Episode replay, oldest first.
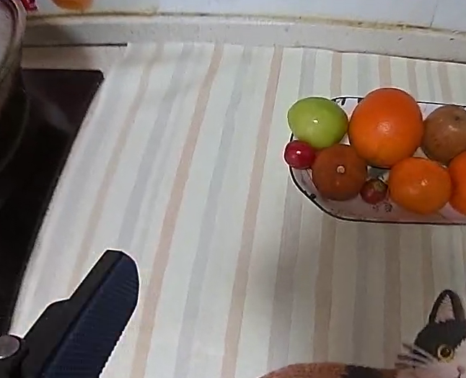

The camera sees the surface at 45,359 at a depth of 8.0 cm.
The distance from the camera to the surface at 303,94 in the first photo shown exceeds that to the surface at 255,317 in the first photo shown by 13.1 cm.
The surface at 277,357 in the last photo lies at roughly 37.3 cm from the camera.
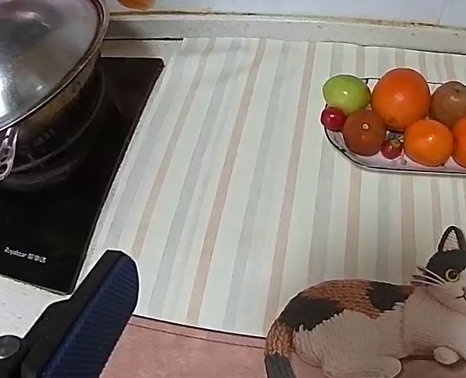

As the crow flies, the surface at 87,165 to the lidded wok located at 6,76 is 17.7 cm.
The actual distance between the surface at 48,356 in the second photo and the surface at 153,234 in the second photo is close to 44.5 cm.
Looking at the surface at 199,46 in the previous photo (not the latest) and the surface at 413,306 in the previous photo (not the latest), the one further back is the surface at 199,46 in the previous photo (not the latest).
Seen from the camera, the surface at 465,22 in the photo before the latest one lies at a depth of 48.9 cm.
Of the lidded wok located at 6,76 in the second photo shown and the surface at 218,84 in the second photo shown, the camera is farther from the surface at 218,84 in the second photo shown.
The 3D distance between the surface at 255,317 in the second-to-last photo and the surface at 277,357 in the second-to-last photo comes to 4.2 cm.
